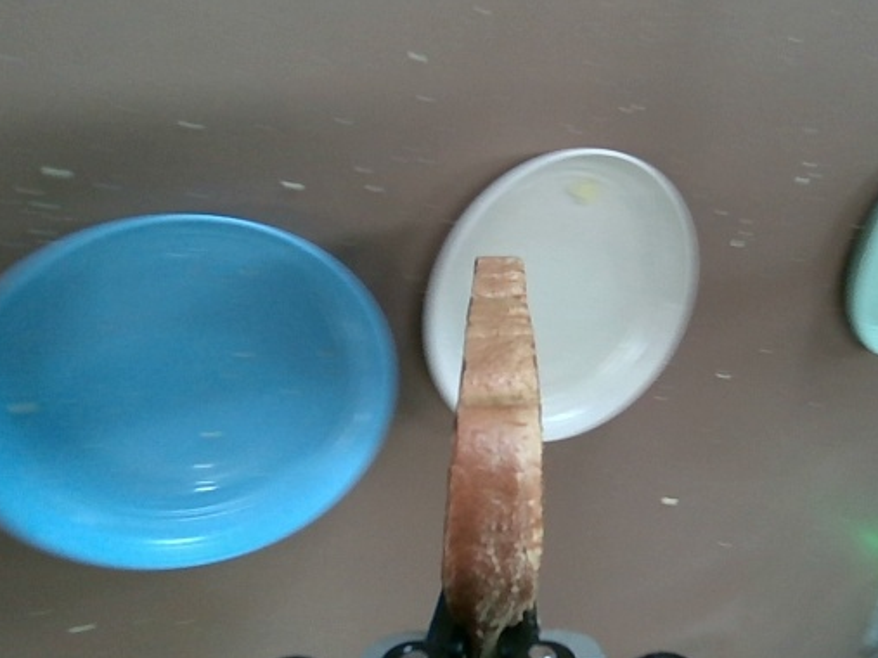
Which has the larger depth value, the blue plate located at (186,373) or the bread slice located at (494,503)?
The blue plate
How distant is the blue plate located at (186,373) from the bread slice located at (494,503)? (Unit: centimeters) A rough figure will do. Write numbers in words.
Twenty-nine centimetres
